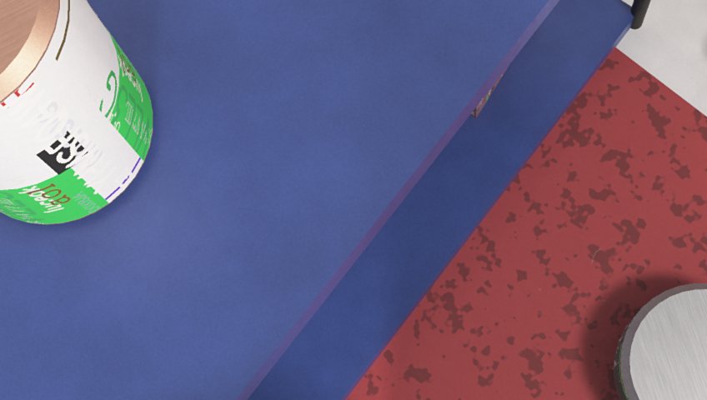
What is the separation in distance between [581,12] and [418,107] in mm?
253

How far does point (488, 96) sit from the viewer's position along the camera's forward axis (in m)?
0.617

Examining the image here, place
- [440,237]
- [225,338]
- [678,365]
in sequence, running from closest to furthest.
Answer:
[225,338] → [678,365] → [440,237]

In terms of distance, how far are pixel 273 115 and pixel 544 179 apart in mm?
244

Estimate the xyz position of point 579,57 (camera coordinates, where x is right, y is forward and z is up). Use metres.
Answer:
(0.126, 0.622, 0.080)

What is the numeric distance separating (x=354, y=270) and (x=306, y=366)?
57 mm

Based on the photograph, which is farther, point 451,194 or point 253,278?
point 451,194

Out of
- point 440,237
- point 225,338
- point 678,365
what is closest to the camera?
point 225,338

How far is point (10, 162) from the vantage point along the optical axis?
1.127ft

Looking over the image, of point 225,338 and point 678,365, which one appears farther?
point 678,365

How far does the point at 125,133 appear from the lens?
0.386 m

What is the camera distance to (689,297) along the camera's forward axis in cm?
55.6

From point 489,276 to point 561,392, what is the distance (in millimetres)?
72

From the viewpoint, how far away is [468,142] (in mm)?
614

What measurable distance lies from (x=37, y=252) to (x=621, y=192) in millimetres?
333

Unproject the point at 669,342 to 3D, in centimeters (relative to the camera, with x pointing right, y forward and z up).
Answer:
(15.7, 55.1, -7.1)

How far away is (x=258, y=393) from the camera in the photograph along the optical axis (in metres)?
0.585

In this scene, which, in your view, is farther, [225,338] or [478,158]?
[478,158]

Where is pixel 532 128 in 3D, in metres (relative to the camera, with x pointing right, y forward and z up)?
(0.099, 0.613, 0.039)

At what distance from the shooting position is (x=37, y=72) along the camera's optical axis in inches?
12.36

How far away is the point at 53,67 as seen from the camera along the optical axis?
0.321m

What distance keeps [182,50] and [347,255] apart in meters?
0.104

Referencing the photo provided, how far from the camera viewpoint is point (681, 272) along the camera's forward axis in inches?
23.43
